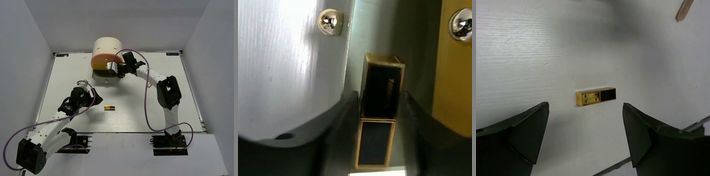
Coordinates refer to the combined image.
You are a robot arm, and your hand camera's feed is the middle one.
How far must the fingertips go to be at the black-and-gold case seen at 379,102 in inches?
0.5

